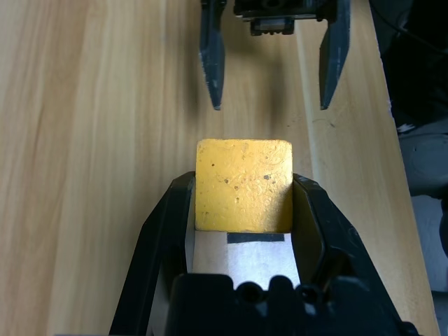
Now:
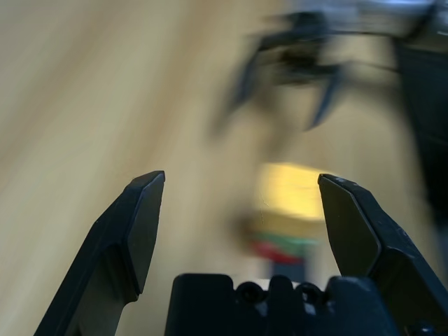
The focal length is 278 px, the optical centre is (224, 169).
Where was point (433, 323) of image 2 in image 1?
on the gripper
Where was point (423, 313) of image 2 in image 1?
on the gripper
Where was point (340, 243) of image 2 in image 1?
on the gripper
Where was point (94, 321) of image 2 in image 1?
on the gripper
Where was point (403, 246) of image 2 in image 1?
on the gripper
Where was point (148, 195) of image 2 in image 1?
on the gripper
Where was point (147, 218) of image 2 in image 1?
on the gripper
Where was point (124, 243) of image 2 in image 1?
on the gripper
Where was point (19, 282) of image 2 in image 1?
out of view
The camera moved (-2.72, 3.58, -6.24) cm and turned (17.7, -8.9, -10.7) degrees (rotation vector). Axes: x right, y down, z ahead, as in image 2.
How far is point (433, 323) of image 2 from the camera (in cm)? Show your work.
Match in image 1: it moves with the camera, so can't triangulate
Depth by eye ≈ 6.4 cm
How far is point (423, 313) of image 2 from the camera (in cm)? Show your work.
Match in image 1: it moves with the camera, so can't triangulate
Depth by eye ≈ 6.7 cm
